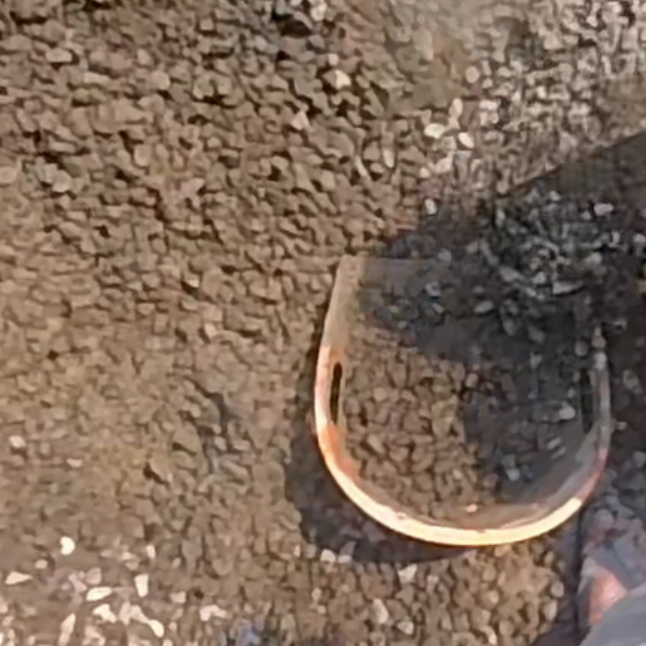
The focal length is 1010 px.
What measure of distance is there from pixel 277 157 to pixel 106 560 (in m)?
0.585

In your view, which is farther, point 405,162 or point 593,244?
point 405,162

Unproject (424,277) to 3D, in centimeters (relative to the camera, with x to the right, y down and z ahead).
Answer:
(14.7, -6.4, 144.0)

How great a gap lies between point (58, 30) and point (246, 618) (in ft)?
2.612

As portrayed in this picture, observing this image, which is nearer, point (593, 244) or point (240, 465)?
point (593, 244)

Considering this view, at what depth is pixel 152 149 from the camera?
1318 mm

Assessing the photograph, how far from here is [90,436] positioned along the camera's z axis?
1.370 metres

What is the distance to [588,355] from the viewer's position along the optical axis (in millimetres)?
1387

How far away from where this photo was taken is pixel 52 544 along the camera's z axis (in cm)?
134.8

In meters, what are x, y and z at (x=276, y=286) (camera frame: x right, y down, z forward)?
(-0.062, -0.049, 1.432)

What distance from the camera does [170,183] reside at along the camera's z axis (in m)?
1.339

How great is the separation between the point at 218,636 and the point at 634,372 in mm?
700

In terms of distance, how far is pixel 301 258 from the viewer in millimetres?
1430

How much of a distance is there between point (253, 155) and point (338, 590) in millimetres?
614

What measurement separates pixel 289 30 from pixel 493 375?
1.715 ft

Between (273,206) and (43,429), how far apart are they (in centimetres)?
41.7

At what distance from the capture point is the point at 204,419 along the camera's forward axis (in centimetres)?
140.3

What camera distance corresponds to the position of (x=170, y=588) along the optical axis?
4.582 feet

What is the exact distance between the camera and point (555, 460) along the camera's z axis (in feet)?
4.559

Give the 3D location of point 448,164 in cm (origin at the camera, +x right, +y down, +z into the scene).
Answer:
(17.8, -22.0, 141.6)

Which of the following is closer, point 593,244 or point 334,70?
point 593,244
